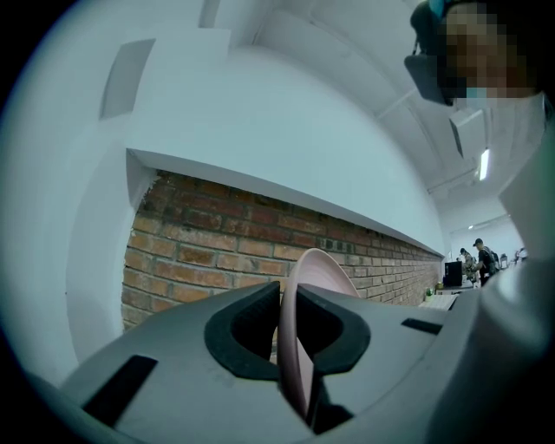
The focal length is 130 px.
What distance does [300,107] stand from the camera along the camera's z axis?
0.46 m

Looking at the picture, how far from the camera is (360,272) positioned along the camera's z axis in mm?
598

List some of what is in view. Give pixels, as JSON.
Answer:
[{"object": "plate", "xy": [323, 271]}]

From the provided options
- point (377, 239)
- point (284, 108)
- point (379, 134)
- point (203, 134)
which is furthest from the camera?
point (379, 134)

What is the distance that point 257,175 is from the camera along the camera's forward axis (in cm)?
31.6

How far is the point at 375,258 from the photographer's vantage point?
682mm

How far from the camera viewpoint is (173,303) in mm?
282

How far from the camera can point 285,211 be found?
504 millimetres

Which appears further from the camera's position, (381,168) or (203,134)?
(381,168)

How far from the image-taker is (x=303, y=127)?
0.42 metres

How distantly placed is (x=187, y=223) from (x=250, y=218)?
0.20 metres

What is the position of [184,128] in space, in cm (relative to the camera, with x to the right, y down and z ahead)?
(-23.4, -22.7, 23.7)

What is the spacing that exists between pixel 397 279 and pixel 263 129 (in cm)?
128.0

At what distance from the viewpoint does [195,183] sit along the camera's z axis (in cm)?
39.3

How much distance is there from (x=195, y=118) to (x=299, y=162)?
0.32 m

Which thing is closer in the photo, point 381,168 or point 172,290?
point 172,290

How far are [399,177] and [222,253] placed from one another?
130.1 cm

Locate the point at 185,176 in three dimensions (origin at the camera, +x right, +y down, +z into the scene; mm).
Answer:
(-329, -156, 383)
